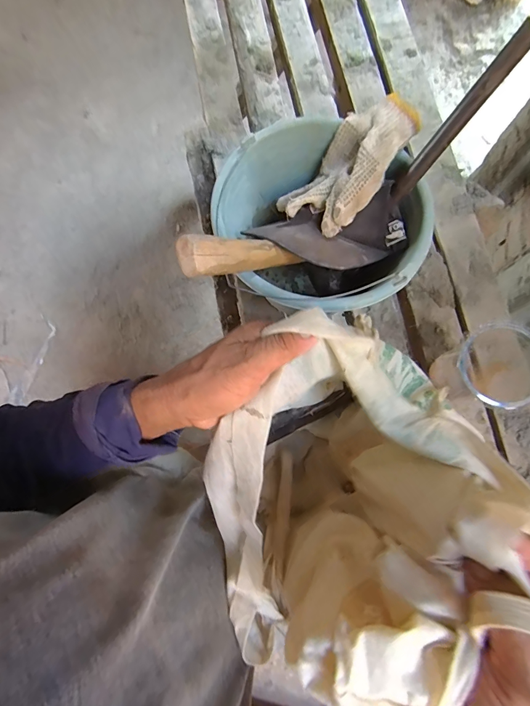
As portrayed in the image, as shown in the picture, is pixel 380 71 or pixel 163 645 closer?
pixel 163 645

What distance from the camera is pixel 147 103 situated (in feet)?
5.33

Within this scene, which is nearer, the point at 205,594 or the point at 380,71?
the point at 205,594

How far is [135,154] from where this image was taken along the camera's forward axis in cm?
158.1

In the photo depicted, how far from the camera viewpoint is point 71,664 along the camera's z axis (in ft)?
0.60

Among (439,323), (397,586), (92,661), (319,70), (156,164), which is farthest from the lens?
(156,164)

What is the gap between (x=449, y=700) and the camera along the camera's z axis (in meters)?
0.20

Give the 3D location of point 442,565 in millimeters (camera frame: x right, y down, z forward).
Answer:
(111, 132, 226)

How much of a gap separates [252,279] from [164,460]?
26.7cm

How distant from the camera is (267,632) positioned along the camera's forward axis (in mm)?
341

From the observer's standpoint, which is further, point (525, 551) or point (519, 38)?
point (519, 38)

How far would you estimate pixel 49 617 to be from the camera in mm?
189

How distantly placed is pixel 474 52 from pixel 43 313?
7.617ft

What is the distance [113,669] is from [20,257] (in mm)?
1673

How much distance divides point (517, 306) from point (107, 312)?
1.44 meters

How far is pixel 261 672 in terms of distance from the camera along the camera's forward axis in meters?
1.12

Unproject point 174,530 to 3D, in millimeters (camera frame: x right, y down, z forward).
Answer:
(-81, 160, 327)

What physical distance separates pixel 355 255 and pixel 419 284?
0.20 m

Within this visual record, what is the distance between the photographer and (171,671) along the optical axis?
24.6 centimetres

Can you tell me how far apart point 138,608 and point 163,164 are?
1.76 m

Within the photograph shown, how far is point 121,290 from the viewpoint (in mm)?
1487

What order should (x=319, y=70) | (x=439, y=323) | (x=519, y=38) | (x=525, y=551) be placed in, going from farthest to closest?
(x=319, y=70), (x=439, y=323), (x=519, y=38), (x=525, y=551)

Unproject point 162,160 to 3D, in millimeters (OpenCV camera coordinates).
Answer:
(-455, -854, 1612)
